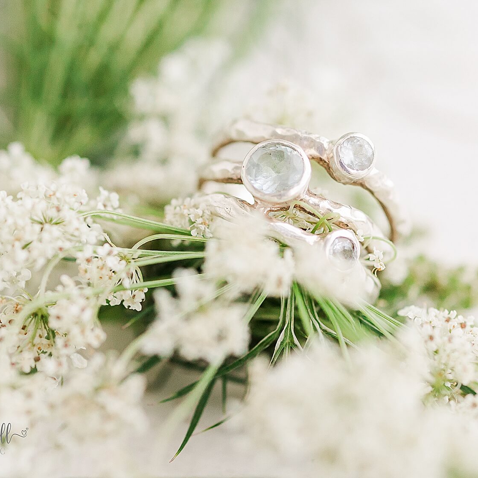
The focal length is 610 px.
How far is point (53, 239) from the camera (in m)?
0.052
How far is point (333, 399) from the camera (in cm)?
4.2
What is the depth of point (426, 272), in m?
0.083
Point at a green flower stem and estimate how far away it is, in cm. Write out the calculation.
Location: (135, 222)
Endpoints: (81, 214), (191, 234)
Apparent size = √((191 - 81)² + (234 - 214)²) = 112 px
Physical size ≈ 1.1 cm
Depth = focal length × physical size / apparent size = 610 × 1.1 / 112 = 6.0 cm
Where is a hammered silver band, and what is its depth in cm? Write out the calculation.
Location: (301, 240)
Endpoints: (207, 194), (379, 281)
Apparent size = √((379 - 207)² + (281 - 194)²) = 193 px
Physical size ≈ 1.8 cm
Depth = focal length × physical size / apparent size = 610 × 1.8 / 193 = 5.7 cm
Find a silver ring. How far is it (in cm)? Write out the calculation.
Location: (330, 161)
Endpoints: (235, 121), (407, 220)
Apparent size = √((407 - 235)² + (220 - 121)²) = 198 px
Physical size ≈ 2.0 cm
Depth = focal length × physical size / apparent size = 610 × 2.0 / 198 = 6.2 cm
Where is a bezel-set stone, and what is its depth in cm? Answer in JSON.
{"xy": [276, 171], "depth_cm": 5.7}
